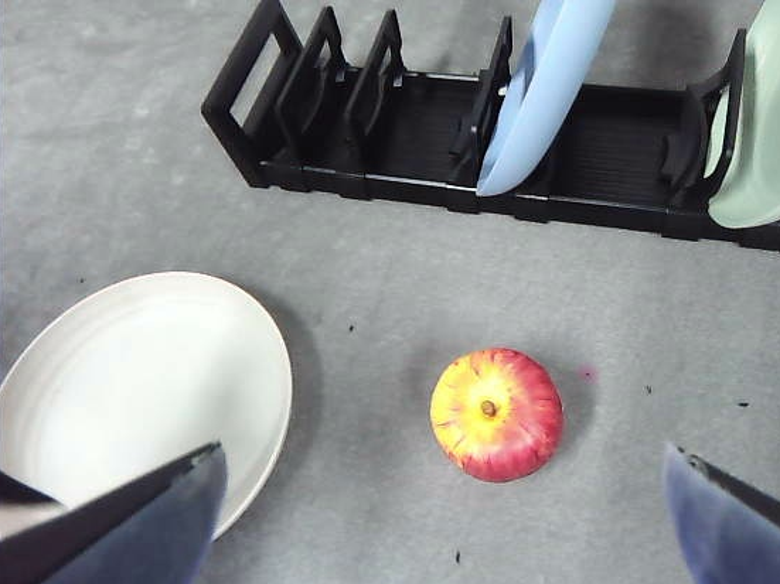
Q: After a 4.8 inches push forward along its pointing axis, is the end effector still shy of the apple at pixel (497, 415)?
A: Yep
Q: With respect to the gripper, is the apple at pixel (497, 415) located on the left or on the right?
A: right
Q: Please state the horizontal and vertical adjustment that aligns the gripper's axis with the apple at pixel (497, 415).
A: Right by 0.8 inches, down by 3.3 inches
